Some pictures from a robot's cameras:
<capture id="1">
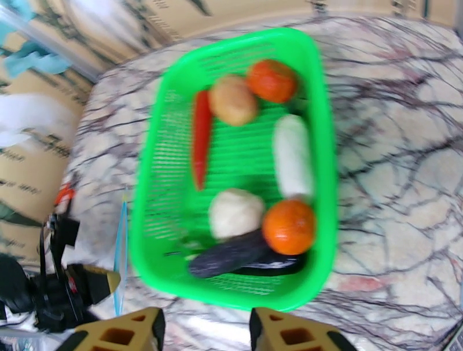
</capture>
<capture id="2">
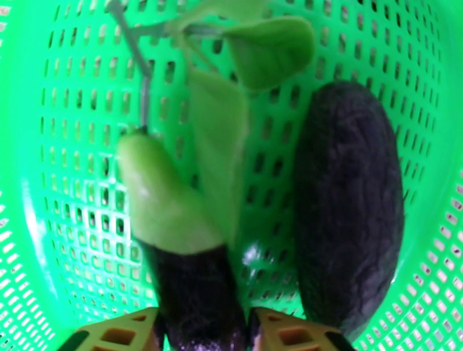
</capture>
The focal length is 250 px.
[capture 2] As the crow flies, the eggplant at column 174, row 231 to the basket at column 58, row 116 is 0.066 m.
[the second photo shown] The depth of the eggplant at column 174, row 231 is 0.072 m.
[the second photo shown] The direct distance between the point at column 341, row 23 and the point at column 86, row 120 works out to 0.102 m.
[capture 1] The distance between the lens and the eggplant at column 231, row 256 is 0.273 m.
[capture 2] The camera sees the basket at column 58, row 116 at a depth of 0.080 m.
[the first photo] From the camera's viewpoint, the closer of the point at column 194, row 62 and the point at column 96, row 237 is the point at column 194, row 62.
